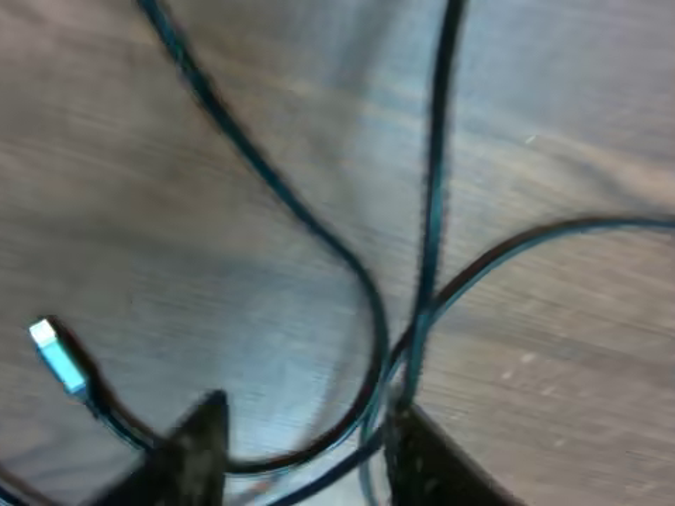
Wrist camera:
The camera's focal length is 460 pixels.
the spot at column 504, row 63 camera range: 0.154m
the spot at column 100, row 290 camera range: 0.164m
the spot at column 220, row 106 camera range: 0.149m
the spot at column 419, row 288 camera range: 0.176m
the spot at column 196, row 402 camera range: 0.181m
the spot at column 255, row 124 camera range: 0.152m
